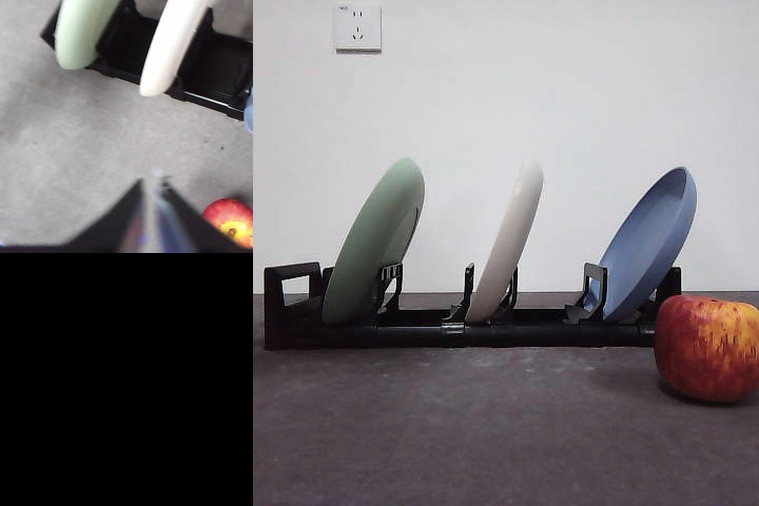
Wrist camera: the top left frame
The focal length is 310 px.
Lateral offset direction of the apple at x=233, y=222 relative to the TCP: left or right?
To reach the apple at x=233, y=222, the hand has to go right.

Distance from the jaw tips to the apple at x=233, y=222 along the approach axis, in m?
Along the tool axis, the apple at x=233, y=222 sits beyond the tool tip by 0.156 metres.

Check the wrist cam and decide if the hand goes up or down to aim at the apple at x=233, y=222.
For pointing at the apple at x=233, y=222, the required shift in the wrist image is down.

